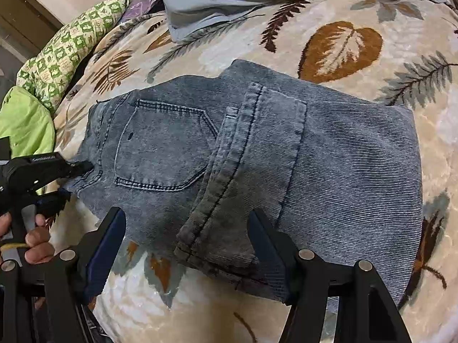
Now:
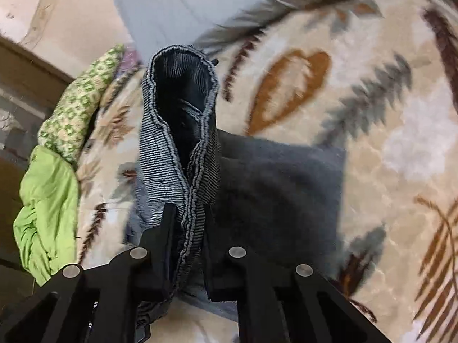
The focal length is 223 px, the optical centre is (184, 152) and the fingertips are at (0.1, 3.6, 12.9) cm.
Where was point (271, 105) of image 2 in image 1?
[323, 61]
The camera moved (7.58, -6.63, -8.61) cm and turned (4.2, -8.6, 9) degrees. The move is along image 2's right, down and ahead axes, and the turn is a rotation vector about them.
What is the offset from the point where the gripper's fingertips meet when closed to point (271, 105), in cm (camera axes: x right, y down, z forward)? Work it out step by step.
In image 1: (323, 61)
Lens distortion: too large to triangulate
Depth by eye ~ 30.2 cm
Right of the camera ~ 12.5 cm
Down from the camera ~ -6.9 cm
From the fingertips = (right, down, depth) - fingertips = (12.5, -6.9, 30.2) - (0.1, 3.6, 12.9) = (12.4, -10.5, 17.3) cm
Between the fingers? no
